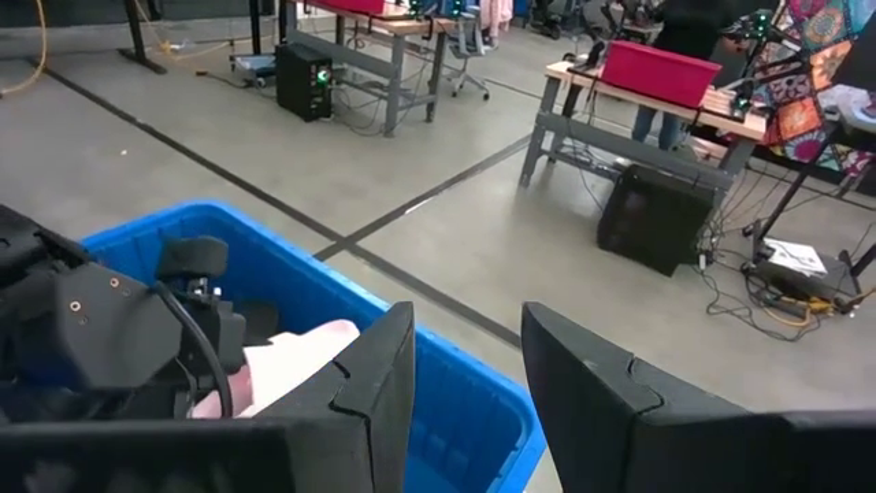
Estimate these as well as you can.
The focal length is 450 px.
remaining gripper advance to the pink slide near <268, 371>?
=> Estimated 23.0 cm.
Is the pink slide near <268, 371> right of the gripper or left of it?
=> The pink slide near <268, 371>? left.
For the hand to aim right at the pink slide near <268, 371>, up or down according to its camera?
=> Looks like down.
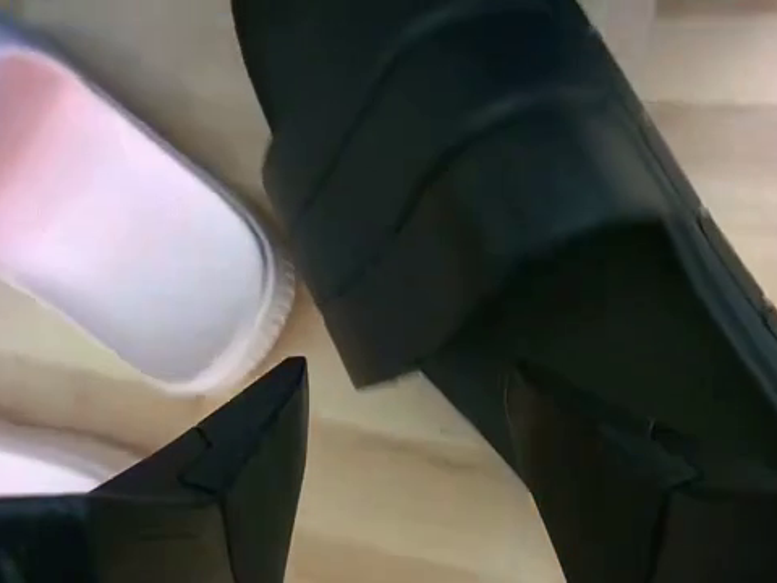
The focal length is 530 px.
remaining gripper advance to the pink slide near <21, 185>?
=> Estimated 13.3 cm.
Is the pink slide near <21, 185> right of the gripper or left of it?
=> The pink slide near <21, 185>? left.
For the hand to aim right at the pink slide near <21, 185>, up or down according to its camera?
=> Looks like up.
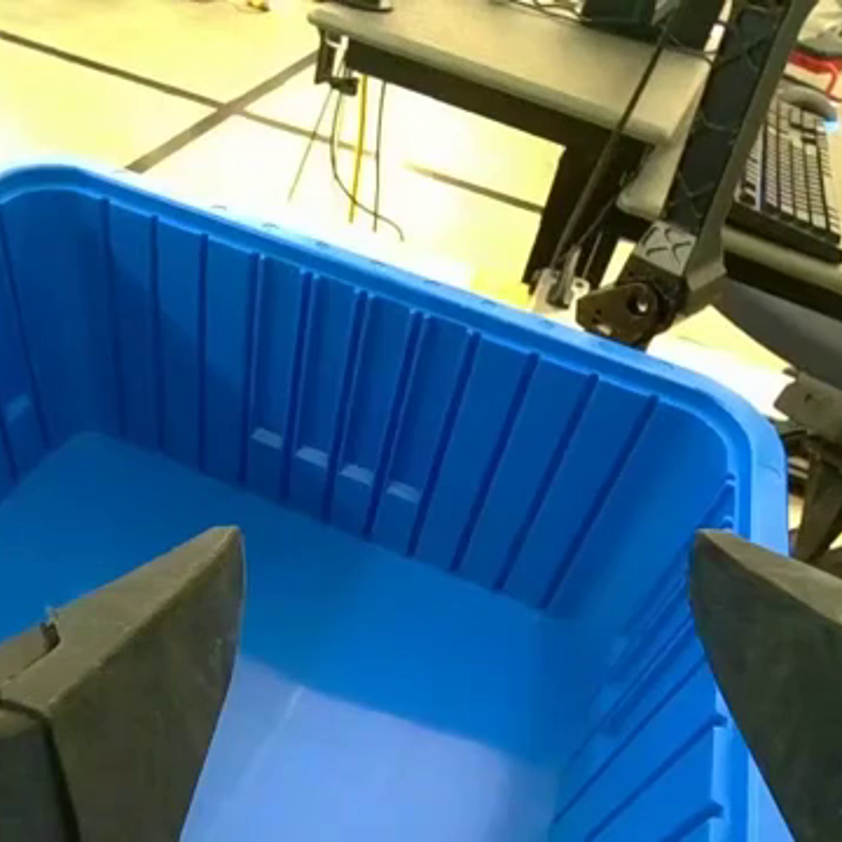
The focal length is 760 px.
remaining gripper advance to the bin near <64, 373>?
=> Estimated 37.7 cm.
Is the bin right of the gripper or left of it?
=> The bin? left.
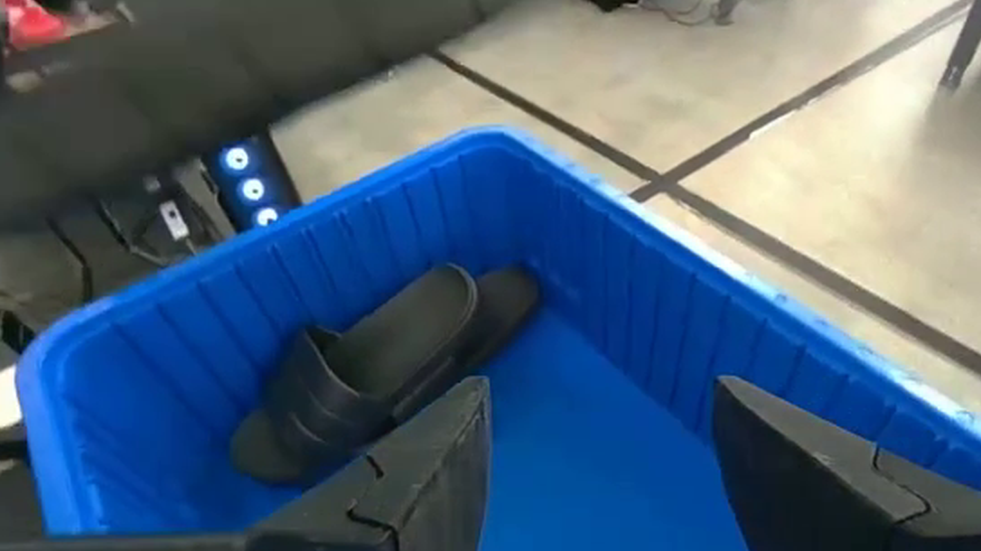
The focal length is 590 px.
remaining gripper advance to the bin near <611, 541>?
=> Estimated 30.0 cm.
